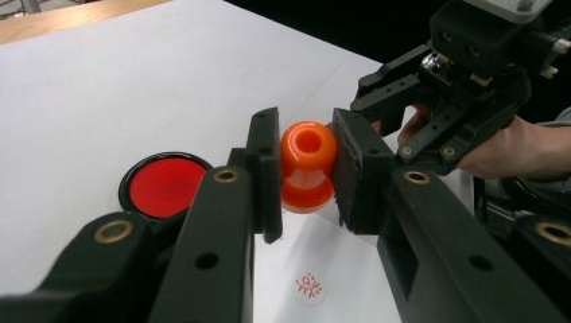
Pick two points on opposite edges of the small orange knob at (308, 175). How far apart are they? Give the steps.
Physical span ≈ 3.3 cm
Edges: (308, 121), (308, 211)
Span in the image = 211 − 121 = 90 px
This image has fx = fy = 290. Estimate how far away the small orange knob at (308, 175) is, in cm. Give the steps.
Distance from the camera = focal length × physical span / span in the image = 290 × 3.3 / 90 = 10.6 cm
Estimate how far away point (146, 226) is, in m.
0.060
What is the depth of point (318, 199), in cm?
10.6
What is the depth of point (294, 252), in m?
0.205
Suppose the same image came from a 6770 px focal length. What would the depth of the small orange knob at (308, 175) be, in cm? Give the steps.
Distance from the camera = focal length × physical span / span in the image = 6770 × 3.3 / 90 = 248.2 cm
